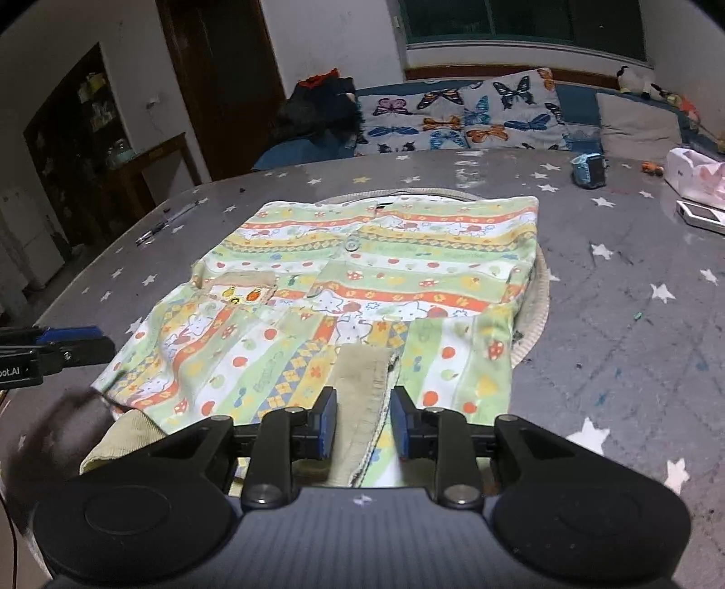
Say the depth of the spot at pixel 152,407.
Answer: Approx. 17.3 centimeters.
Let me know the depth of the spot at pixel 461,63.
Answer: Approx. 184.7 centimeters.
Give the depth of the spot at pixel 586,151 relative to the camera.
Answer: Approx. 139.9 centimeters.
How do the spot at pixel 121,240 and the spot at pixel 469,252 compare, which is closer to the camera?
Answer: The spot at pixel 469,252.
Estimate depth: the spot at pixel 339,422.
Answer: Approx. 14.3 centimeters.
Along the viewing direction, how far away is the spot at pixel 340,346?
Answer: Approx. 19.6 centimeters.
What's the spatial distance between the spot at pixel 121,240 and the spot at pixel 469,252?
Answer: Approx. 66.5 centimeters.
